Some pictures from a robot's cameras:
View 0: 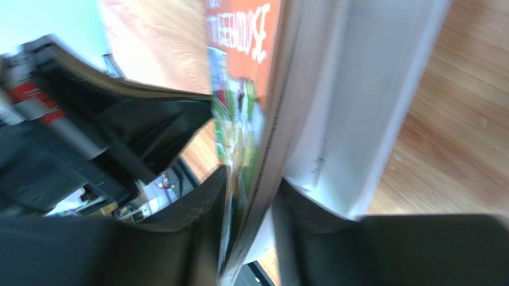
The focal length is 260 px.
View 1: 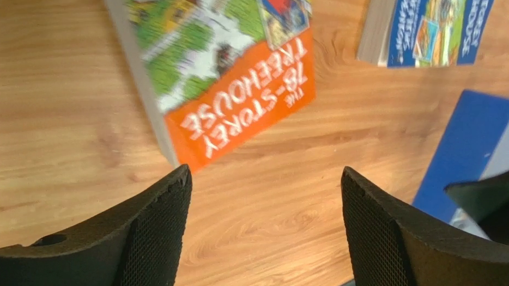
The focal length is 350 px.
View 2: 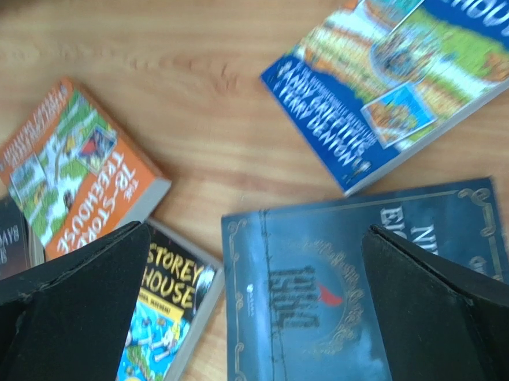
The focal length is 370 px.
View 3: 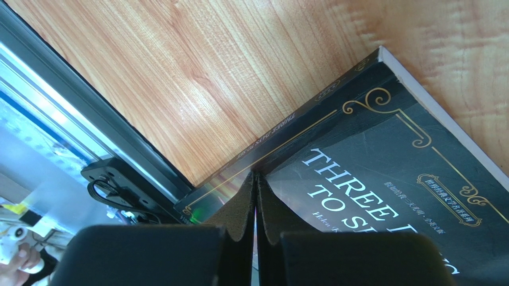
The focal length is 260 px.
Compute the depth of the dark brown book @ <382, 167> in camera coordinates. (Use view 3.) roughly 110 mm
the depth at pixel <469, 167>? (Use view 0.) roughly 101 mm
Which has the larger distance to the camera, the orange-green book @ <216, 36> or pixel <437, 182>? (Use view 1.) pixel <437, 182>
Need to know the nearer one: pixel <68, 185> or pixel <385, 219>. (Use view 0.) pixel <385, 219>
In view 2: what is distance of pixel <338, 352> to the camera roughly 270 mm
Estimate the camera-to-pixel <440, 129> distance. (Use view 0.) roughly 104 mm
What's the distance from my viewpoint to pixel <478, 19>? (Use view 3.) roughly 72 mm
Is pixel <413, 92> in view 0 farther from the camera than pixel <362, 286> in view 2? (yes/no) no
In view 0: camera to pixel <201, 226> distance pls roughly 67 mm
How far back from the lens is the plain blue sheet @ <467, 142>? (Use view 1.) roughly 591 mm
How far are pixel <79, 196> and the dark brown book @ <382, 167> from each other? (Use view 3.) roughly 375 mm
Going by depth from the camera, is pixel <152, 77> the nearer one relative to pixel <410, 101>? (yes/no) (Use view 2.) no
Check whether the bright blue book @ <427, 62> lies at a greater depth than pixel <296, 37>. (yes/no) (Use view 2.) no
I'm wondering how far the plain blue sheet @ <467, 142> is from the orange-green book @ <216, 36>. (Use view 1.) roughly 547 mm
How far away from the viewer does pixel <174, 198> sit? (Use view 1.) roughly 123 mm
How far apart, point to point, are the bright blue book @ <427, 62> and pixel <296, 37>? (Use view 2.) roughly 121 mm
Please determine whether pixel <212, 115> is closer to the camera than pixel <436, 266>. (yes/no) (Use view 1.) no
